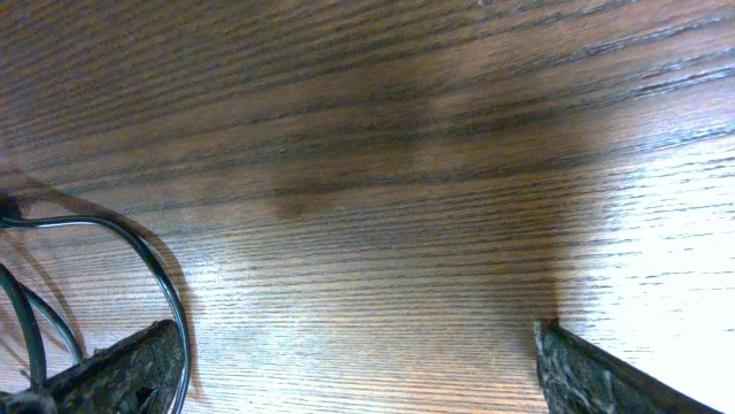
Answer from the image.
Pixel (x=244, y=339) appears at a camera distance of 13 cm.
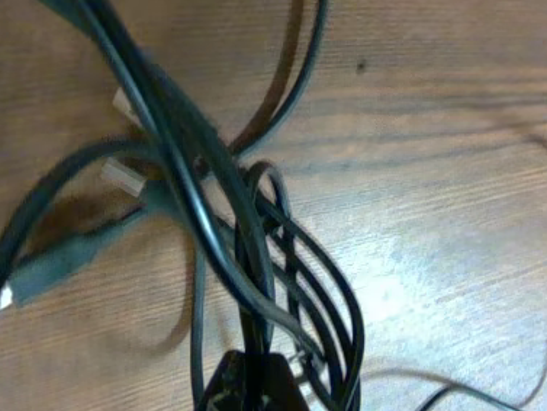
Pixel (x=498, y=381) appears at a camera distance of 25 cm.
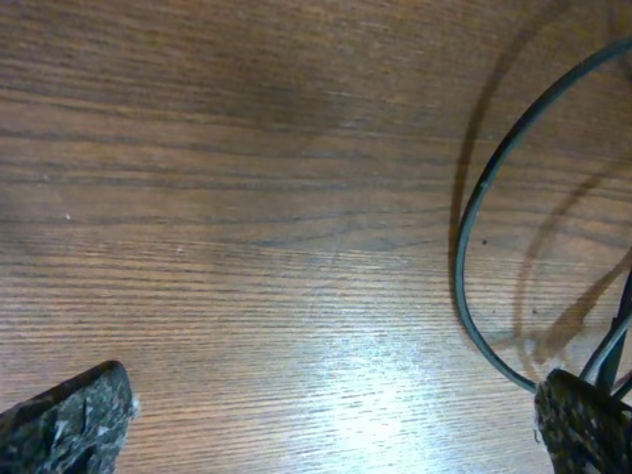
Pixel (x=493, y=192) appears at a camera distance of 15 cm.
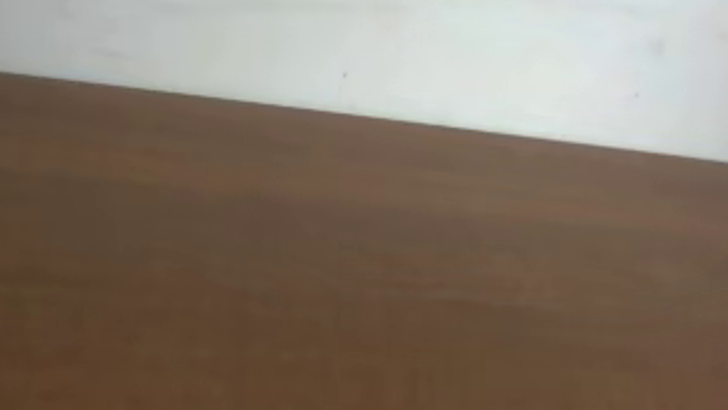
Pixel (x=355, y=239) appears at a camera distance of 47 cm.
